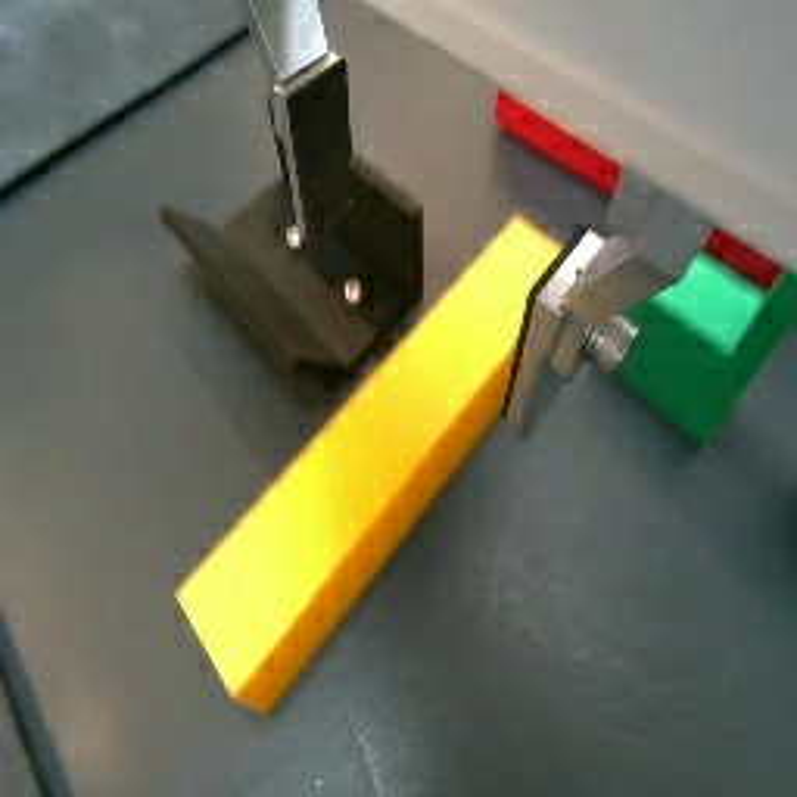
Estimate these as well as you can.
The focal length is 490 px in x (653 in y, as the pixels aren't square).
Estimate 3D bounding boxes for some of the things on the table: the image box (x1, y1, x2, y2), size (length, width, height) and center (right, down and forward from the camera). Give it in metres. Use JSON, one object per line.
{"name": "yellow rectangular block", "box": [177, 218, 560, 713], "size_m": [0.197, 0.040, 0.037], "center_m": [0.004, 0.014, 0.215]}

